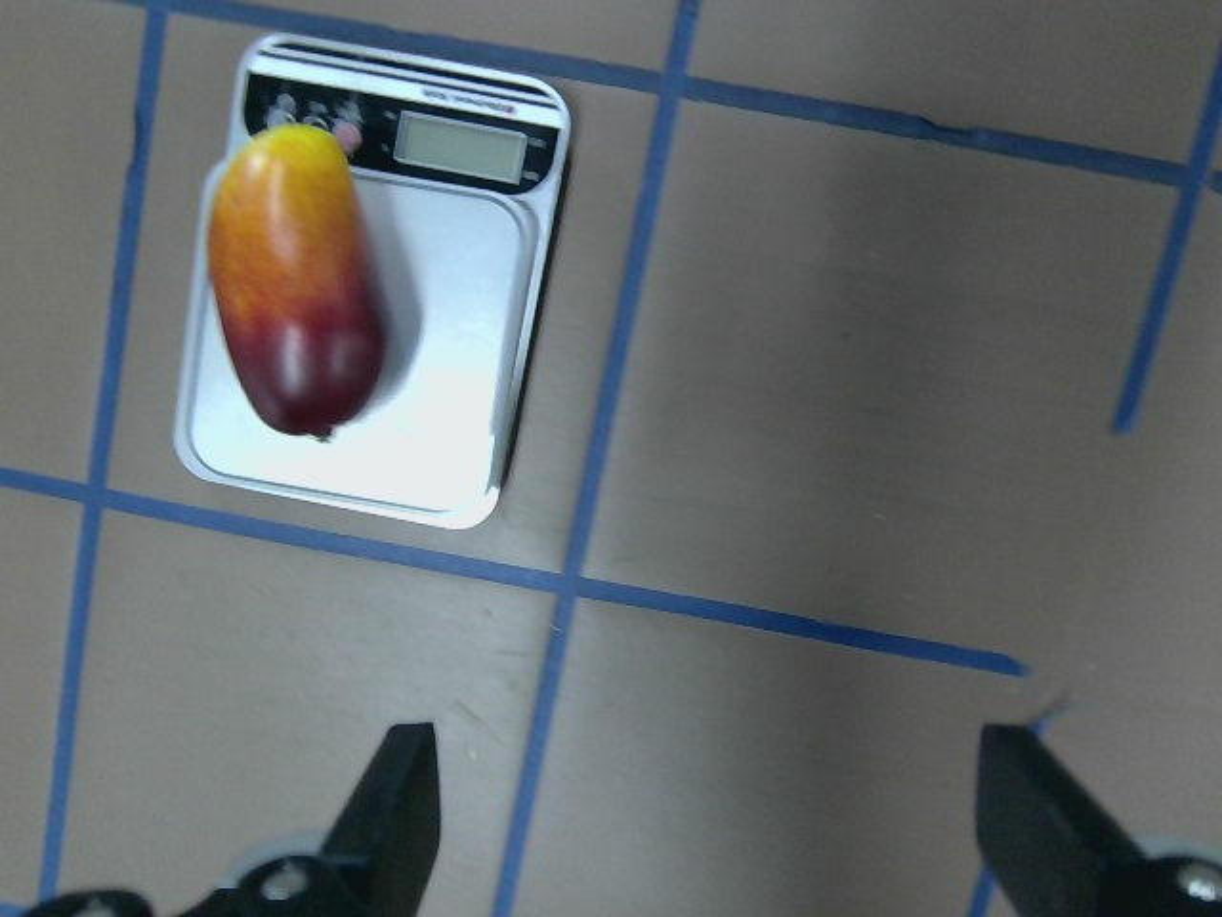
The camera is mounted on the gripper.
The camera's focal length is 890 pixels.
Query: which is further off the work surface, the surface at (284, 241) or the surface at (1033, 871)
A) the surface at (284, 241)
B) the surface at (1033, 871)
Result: B
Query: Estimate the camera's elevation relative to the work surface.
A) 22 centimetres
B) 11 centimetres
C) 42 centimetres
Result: C
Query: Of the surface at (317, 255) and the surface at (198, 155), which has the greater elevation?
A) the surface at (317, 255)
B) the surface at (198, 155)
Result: A
